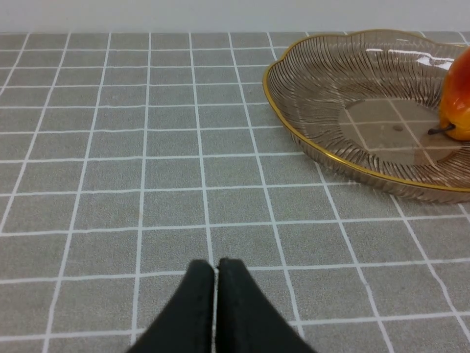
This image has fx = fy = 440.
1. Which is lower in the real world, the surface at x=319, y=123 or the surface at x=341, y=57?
the surface at x=319, y=123
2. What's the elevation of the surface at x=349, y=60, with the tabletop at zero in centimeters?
2.1 cm
